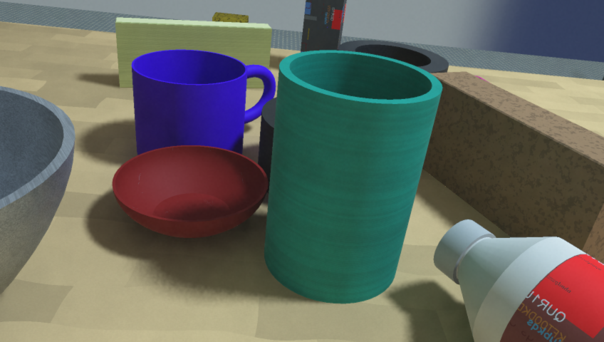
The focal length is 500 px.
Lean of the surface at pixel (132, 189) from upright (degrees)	41
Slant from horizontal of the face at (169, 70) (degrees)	90
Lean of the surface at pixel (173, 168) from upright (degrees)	40
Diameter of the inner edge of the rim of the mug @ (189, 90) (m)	0.076
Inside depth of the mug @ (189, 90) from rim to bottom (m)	0.063
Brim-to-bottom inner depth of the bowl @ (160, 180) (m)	0.024
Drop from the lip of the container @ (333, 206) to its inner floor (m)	0.105
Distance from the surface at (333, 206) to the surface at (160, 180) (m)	0.140
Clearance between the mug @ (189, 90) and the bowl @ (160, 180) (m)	0.008
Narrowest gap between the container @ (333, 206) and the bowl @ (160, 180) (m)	0.006
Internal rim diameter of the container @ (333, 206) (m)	0.066
